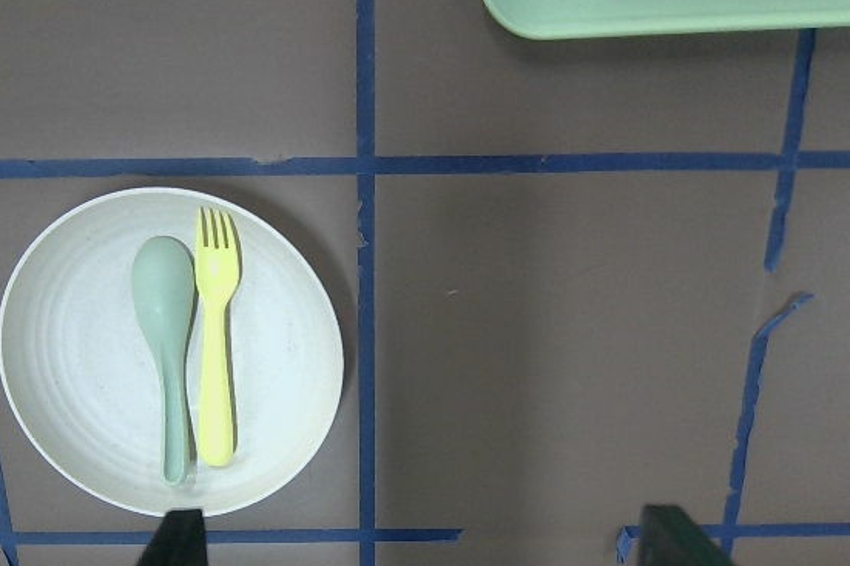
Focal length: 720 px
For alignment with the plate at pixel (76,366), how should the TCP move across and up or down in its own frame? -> left 19.6 cm, then down 3.0 cm
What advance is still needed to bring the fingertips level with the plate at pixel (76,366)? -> around 27.6 cm
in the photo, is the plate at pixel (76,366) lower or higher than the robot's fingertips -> higher
